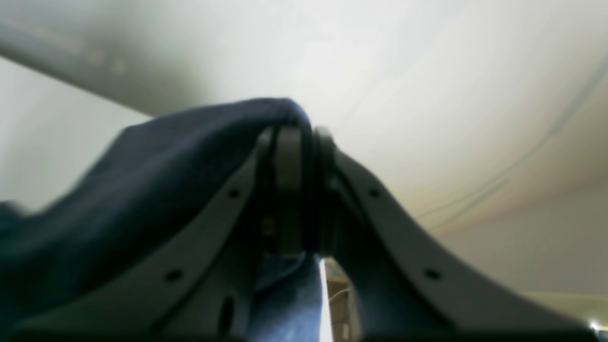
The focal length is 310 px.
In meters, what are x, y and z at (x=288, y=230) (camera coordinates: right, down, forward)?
(-0.005, 0.019, 0.099)

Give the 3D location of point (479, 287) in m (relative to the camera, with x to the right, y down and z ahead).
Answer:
(0.032, 0.021, 0.056)

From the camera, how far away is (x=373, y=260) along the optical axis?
73 millimetres

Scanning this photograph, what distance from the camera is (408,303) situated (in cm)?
5.9

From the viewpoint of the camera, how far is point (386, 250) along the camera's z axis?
0.213ft

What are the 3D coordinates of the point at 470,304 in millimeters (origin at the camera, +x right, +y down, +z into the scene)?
(28, 22, 52)

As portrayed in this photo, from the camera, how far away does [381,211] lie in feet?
0.25

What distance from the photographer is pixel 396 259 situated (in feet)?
0.20

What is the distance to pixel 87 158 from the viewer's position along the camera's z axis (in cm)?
46.5

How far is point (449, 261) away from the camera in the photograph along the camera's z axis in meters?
0.06

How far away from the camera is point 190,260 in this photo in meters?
0.06

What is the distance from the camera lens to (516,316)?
0.05m
